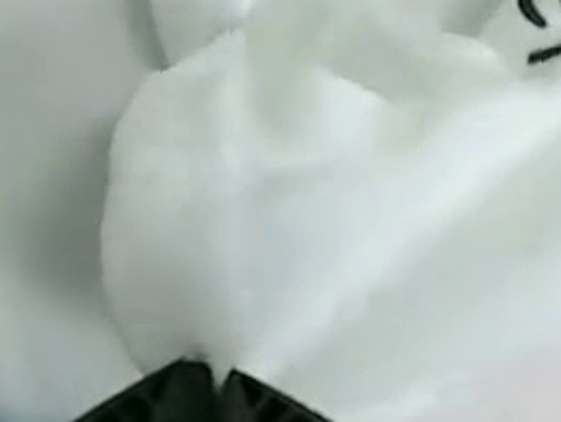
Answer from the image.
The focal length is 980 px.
Camera-wise, the spot at pixel (161, 390) or the spot at pixel (7, 46), which is closer? Tell me briefly.
Closer: the spot at pixel (161, 390)
I'm trying to tell which is farther from the camera, the spot at pixel (189, 200) or the spot at pixel (79, 83). Tell me briefly.
The spot at pixel (79, 83), I'd say.
What is the depth value of the white shirt at (440, 148)? Tell me briefly.
About 5.7 in from the camera.
Compute the norm of the vector from the white shirt at (440, 148) to the spot at pixel (79, 83). Answer in a sentence.
The distance is about 2.3 in.
Quick one: depth of the spot at pixel (551, 78)? Tell me briefly.
Roughly 5.8 in.
i need the depth for the spot at pixel (209, 288)
Tell me briefly.
Close to 5.5 in.
What's the camera depth reading for the spot at pixel (536, 20)? Answer in a sentence.
That's 5.8 in.
